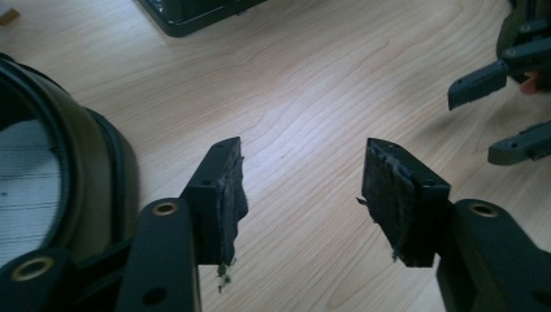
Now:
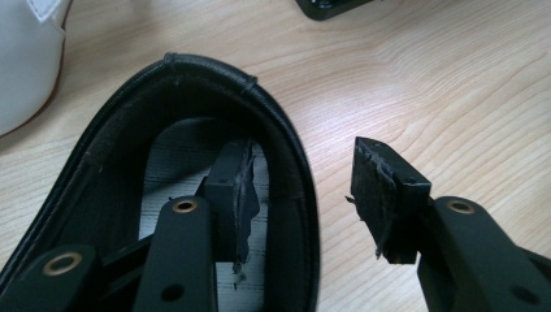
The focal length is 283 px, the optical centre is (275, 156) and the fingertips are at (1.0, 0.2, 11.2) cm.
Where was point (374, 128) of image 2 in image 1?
[234, 118]
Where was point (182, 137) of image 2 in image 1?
[14, 138]
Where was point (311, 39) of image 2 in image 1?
[172, 53]
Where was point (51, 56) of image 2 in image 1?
out of view
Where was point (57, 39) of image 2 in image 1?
out of view
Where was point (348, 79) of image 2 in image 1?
[208, 81]
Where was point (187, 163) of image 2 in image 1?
[24, 160]
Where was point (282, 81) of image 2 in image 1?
[145, 89]
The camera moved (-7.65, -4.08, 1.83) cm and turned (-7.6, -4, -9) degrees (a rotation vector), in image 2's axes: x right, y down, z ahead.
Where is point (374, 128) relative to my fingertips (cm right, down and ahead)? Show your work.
Match in image 1: (234, 118)
Lens distortion: small
Without the rotation = (234, 118) rotated by (7.6, 4, 9) degrees = (263, 75)
Parallax in x = 263 - 374 = -111 px
Pixels from centre = 263 - 275 = -12 px
Depth = (focal length · move right - pixels from centre · move ahead) / parallax = (283 · (-7.65) - (-12) · 1.83) / (-111) = (-2164.95 - (-21.96)) / (-111) = -2142.99 / (-111) = 19.3 cm
Right of the camera = (x - centre x) · depth / focal length = (374 - 275) · 19.3 / 283 = 6.8 cm
Down from the camera = (y - centre y) · depth / focal length = (128 - 156) · 19.3 / 283 = -1.9 cm
Offset = (right, down, depth) - fingertips = (6.8, -1.9, 19.3) - (1.0, 0.2, 11.2) = (5.8, -2.1, 8.1) cm
Would the fingertips close on that exact spot? no
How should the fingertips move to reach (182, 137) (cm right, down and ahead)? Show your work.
Match in image 1: (14, 138)
Lens distortion: small
Without the rotation = (14, 138) rotated by (7.6, 4, 9) degrees = (51, 64)
Parallax in x = 51 - 182 = -131 px
Pixels from centre = 51 - 275 = -224 px
Depth = (focal length · move right - pixels from centre · move ahead) / parallax = (283 · (-7.65) - (-224) · 1.83) / (-131) = (-2164.95 - (-409.92)) / (-131) = -1755.03 / (-131) = 13.4 cm
Right of the camera = (x - centre x) · depth / focal length = (182 - 275) · 13.4 / 283 = -4.4 cm
Down from the camera = (y - centre y) · depth / focal length = (137 - 156) · 13.4 / 283 = -0.9 cm
Offset = (right, down, depth) - fingertips = (-4.4, -0.9, 13.4) - (1.0, 0.2, 11.2) = (-5.4, -1.1, 2.2) cm
Would the fingertips close on that exact spot? no
